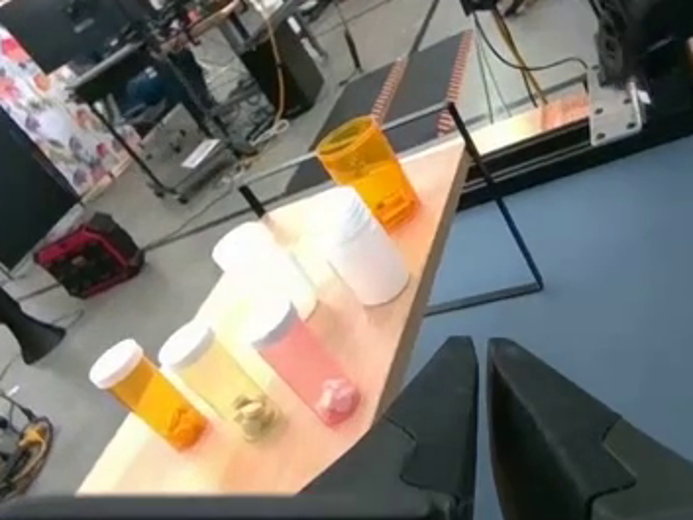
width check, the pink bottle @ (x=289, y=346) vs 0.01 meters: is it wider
Yes
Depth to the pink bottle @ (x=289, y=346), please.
Roughly 27.1 centimeters
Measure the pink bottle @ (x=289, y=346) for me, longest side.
Roughly 6.8 centimeters
